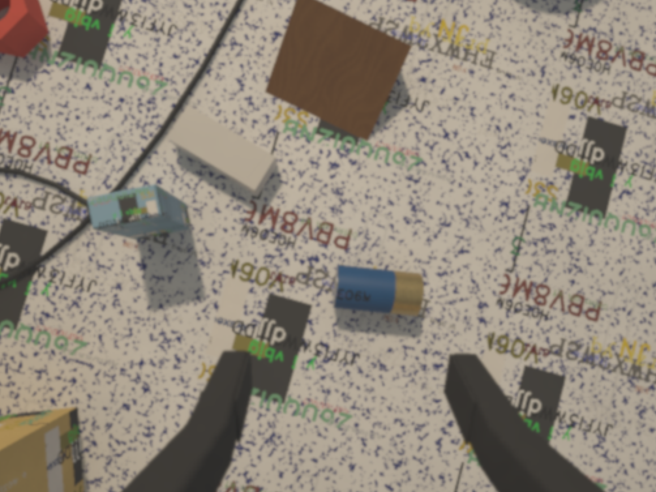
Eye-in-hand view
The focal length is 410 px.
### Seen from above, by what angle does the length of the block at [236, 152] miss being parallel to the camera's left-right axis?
Around 31 deg

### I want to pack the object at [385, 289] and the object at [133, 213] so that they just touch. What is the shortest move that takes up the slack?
Around 93 mm

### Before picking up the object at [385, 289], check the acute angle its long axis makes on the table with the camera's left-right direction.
Around 6 deg

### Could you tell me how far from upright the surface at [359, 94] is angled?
Around 62 deg

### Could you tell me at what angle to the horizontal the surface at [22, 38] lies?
Around 90 deg

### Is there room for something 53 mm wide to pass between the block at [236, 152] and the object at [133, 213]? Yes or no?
No

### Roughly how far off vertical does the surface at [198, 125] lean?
Around 90 deg

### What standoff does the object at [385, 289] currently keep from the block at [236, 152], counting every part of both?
Around 66 mm

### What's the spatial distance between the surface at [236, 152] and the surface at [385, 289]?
Around 118 mm

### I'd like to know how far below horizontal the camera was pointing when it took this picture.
Around 84 deg

